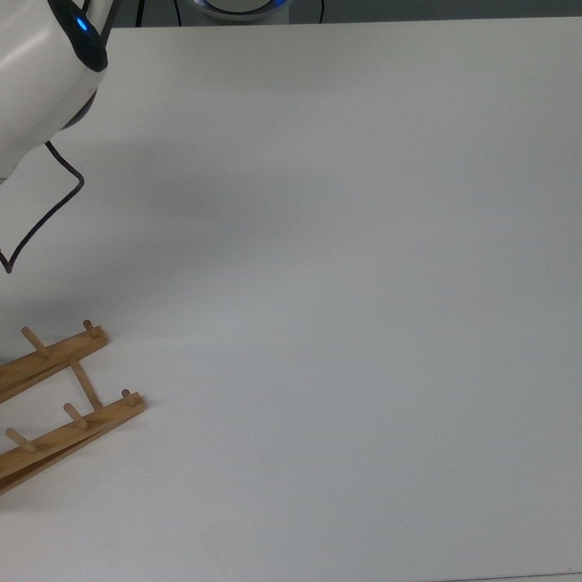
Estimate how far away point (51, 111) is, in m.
0.549
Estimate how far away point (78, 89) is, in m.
0.550
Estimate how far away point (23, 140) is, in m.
0.556
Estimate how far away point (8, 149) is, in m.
0.558
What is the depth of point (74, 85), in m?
0.545
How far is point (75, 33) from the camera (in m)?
0.533
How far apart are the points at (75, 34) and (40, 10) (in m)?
0.028
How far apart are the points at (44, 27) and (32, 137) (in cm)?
8.4
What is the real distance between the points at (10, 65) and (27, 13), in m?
0.040
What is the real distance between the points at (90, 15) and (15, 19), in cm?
15.5
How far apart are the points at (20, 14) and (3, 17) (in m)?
0.016
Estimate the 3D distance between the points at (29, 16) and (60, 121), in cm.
7.9
